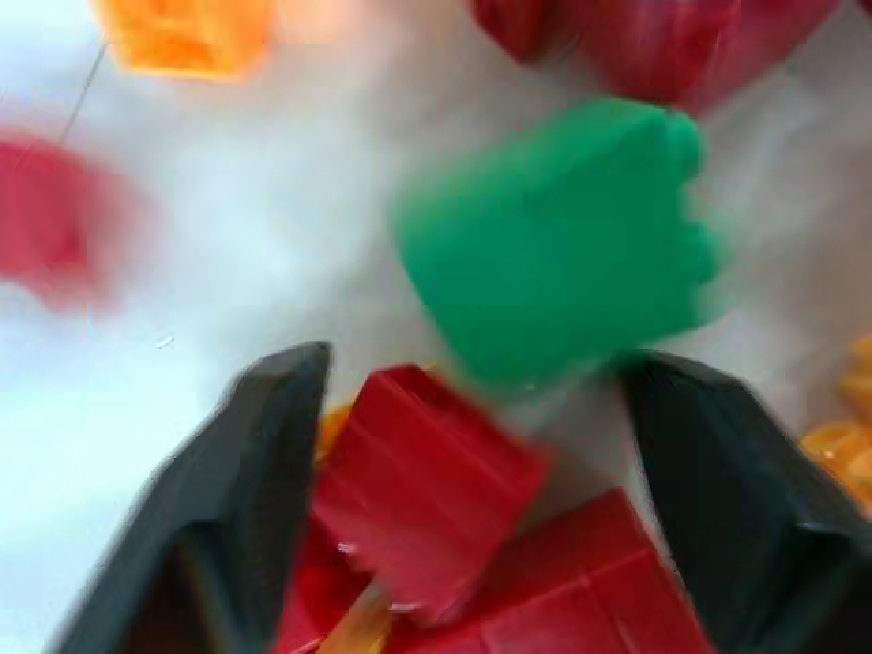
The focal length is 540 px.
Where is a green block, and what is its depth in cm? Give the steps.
Pixel: (555, 252)
Opposite edges: (419, 294), (686, 199)
Size in the image = sqrt((686 - 419)^2 + (294 - 199)^2) = 283 px
Actual size ≈ 4.1 cm
Depth = focal length * actual size / size in the image = 540 * 4.1 / 283 = 7.8 cm
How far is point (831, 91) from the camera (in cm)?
9.2
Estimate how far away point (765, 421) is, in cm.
7.2
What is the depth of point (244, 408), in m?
0.073
